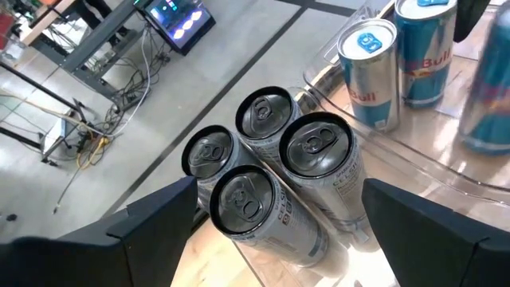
Which side edge of the image, right or left, would the silver-blue can at (x=484, y=126) reach if pushed sideways along the longest route out?
a: left b: right
a

Seen from the camera, in which direction would pushing the silver-blue can at (x=484, y=126) sideways never bring it nearer to the dark can at (x=259, y=215): right or left?
a: right b: left
a

